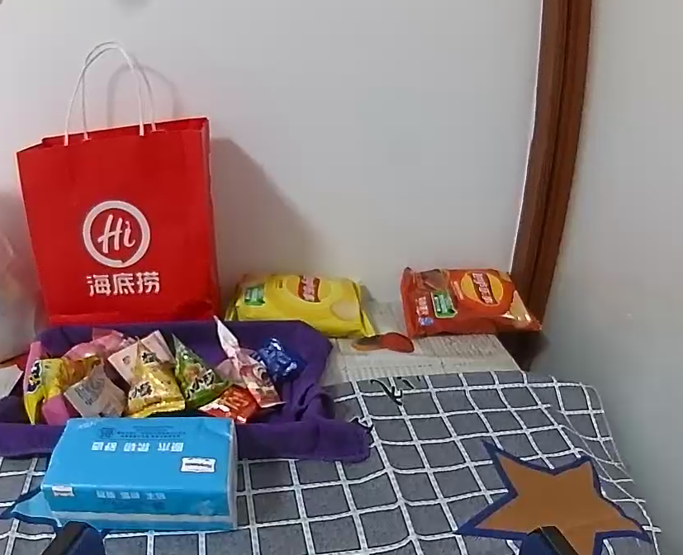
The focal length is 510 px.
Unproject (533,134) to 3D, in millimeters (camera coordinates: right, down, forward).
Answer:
(284, -224, 710)

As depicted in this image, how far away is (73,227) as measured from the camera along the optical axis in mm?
547

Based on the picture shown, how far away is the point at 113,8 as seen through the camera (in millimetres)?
543

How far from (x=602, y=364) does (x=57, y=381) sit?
25.51 inches

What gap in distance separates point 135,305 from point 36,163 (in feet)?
0.72

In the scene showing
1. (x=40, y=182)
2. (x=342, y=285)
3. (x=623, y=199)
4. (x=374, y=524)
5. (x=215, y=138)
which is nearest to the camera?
(x=374, y=524)

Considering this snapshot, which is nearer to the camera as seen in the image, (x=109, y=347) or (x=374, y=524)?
(x=374, y=524)

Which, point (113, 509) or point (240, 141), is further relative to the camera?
point (240, 141)

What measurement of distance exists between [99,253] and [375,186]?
0.38 metres

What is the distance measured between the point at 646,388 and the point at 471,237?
0.35 m

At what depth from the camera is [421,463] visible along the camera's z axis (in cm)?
44.8

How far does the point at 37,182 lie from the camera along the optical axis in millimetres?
515

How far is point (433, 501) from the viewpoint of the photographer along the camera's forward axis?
40.3 centimetres

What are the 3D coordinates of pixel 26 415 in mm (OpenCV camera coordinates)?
(-323, 127, 437)

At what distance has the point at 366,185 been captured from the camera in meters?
0.71

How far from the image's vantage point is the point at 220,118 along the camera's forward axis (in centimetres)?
63.6

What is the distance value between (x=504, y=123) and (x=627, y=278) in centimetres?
28.2

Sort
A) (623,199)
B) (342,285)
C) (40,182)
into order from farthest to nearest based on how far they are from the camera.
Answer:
(342,285) > (623,199) > (40,182)

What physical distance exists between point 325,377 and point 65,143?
0.41 metres

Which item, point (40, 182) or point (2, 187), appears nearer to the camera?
point (40, 182)

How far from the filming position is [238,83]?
0.62 m

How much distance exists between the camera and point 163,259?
0.58m

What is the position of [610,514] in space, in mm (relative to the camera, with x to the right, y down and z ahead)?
(254, 204, 386)
